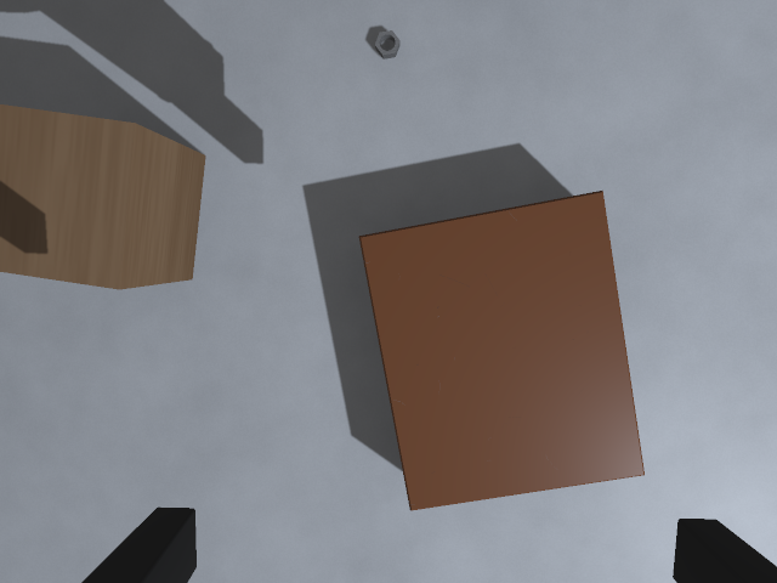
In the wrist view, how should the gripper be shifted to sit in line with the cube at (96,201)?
left by 11 cm and up by 7 cm
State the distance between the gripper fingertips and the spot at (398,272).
11 cm
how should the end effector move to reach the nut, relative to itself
left by 1 cm, up by 15 cm and forward by 13 cm
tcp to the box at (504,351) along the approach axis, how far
10 cm
